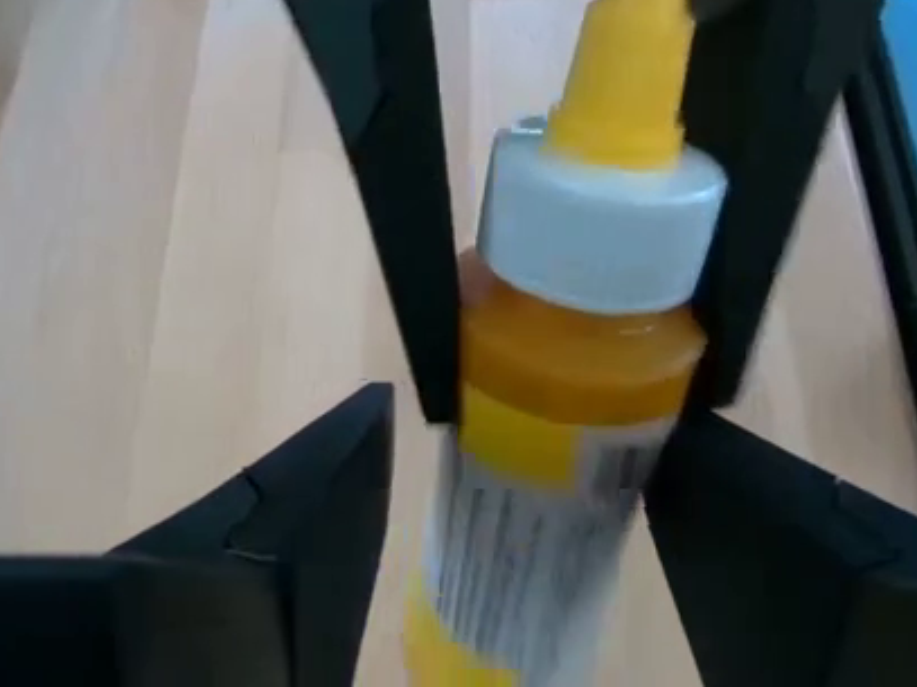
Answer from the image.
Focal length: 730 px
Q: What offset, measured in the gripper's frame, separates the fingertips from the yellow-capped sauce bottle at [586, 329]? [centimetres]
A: right: 0.6cm, then up: 2.2cm, then back: 1.8cm
